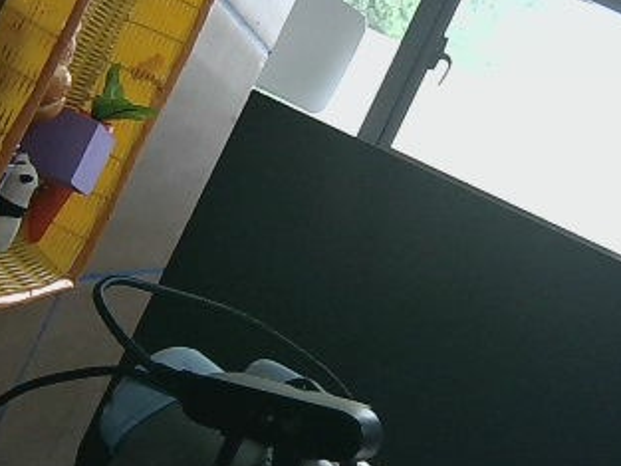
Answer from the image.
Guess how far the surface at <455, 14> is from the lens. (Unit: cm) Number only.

293.4

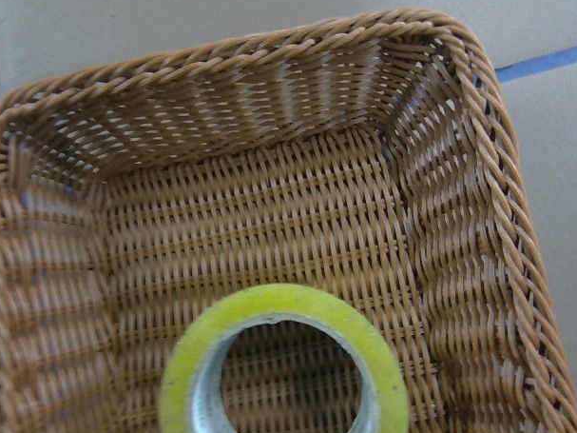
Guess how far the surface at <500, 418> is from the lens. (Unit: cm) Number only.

19.6

